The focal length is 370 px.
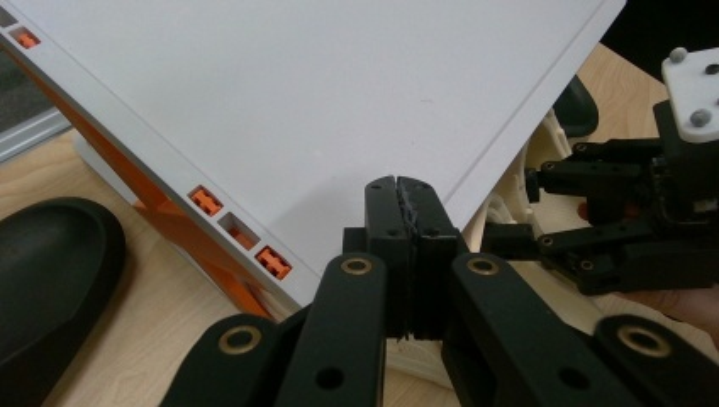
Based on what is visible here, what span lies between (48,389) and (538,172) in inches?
11.79

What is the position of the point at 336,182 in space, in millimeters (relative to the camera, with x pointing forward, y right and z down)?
(114, -7, -7)

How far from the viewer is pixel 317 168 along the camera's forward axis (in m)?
0.116

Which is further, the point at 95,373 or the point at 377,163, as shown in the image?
the point at 95,373

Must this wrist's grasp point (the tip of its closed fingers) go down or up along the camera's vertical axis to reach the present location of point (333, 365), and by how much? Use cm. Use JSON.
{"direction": "down", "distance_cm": 2.0}

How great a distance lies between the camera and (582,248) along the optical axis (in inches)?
6.82

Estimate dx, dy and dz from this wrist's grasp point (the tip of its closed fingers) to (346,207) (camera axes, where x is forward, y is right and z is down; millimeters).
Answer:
(-4, -14, -1)

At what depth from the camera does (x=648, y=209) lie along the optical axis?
17.1 centimetres

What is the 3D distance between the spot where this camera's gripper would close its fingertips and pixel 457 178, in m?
0.026

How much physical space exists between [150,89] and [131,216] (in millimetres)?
193

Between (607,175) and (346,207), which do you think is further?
(607,175)

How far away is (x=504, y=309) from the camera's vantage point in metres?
0.060

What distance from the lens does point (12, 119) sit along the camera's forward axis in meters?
0.289

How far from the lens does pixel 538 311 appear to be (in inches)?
2.35

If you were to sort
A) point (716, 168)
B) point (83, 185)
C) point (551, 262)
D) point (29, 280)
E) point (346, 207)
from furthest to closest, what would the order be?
1. point (83, 185)
2. point (29, 280)
3. point (551, 262)
4. point (716, 168)
5. point (346, 207)

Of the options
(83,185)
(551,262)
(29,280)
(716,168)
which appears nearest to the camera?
(716,168)

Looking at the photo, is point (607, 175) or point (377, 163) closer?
point (377, 163)

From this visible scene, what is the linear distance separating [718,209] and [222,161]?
18.8 cm

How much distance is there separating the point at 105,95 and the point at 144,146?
0.072 feet

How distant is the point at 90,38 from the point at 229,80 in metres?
0.046

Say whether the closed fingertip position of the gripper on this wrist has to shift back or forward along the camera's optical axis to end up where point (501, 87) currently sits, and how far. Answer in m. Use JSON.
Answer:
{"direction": "forward", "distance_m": 0.033}

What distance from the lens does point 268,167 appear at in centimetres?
11.3

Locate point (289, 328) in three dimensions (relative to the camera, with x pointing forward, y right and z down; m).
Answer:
(0.062, -0.012, 0.021)

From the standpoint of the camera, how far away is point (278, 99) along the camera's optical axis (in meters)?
0.123

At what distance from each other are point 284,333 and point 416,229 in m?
0.035

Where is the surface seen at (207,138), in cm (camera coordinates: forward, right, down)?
(11.2, -4.6, -2.0)

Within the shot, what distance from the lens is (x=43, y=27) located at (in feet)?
0.380
